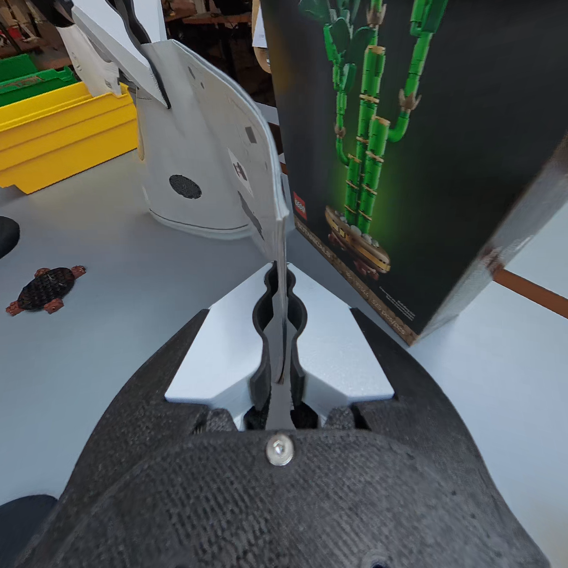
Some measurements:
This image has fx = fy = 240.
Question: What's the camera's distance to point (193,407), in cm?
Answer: About 6.2 cm.

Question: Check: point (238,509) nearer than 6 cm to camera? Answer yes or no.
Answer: Yes

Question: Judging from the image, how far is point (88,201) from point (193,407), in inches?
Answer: It's about 20.6 in.

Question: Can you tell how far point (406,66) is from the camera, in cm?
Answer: Close to 9.4 cm.

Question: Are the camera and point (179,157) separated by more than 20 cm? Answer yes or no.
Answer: Yes

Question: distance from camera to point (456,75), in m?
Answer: 0.081 m, roughly.

